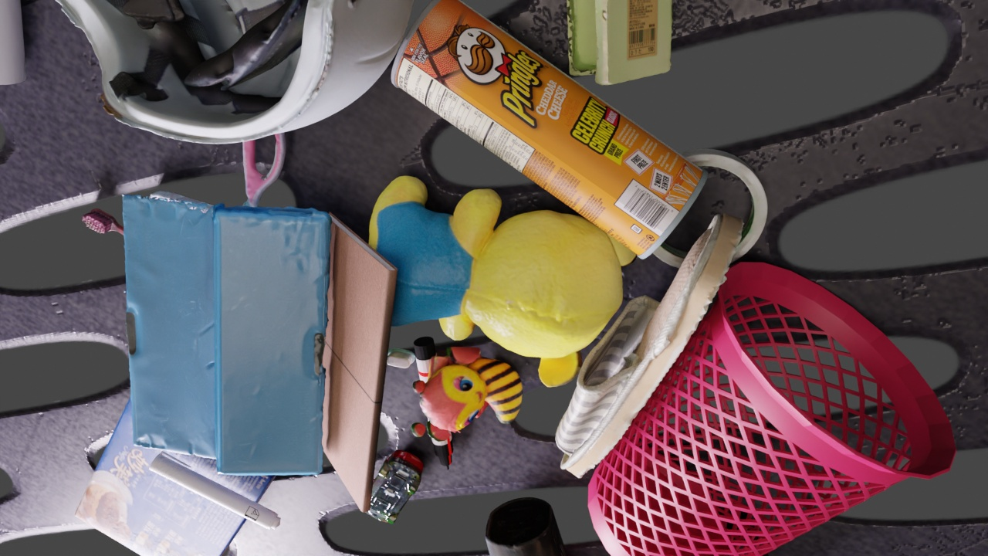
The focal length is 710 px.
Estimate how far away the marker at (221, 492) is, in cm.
67.4
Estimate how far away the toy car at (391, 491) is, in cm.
70.8
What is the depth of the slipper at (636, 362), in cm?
53.1
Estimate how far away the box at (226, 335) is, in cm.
58.3
